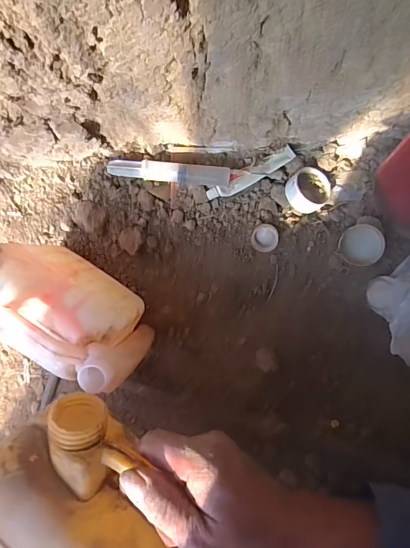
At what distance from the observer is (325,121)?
36.9 centimetres

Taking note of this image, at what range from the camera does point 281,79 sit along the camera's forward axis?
0.952 ft

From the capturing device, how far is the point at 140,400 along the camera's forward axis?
19.02 inches

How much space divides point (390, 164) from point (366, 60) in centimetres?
12.4

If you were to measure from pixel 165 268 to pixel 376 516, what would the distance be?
32.0cm

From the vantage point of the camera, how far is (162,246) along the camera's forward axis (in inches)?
18.10

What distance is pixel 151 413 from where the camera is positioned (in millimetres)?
483

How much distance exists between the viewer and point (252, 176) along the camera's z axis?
1.386 ft

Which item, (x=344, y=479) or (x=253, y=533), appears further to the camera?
(x=344, y=479)

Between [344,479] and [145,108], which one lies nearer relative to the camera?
[145,108]

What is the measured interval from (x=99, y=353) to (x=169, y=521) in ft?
0.460

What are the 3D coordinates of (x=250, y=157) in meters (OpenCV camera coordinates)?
(0.053, -0.135, 0.430)

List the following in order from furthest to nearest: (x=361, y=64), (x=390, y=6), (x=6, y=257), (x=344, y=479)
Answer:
(x=344, y=479)
(x=6, y=257)
(x=361, y=64)
(x=390, y=6)

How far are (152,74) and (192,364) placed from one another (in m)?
0.328

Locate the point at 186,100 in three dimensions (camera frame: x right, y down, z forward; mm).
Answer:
(-16, -145, 309)

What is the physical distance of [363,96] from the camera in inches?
13.00

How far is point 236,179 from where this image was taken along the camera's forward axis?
42.6 cm

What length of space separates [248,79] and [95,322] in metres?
0.238

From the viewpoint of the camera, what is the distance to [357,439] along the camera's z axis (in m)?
0.462

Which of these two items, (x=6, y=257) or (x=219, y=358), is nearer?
(x=6, y=257)

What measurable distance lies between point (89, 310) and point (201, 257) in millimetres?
169

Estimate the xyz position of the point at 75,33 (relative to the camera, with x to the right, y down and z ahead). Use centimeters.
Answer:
(-7.4, -13.8, 21.2)

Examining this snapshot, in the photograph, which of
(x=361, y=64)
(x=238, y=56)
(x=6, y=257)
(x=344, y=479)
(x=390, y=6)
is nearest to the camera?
(x=390, y=6)
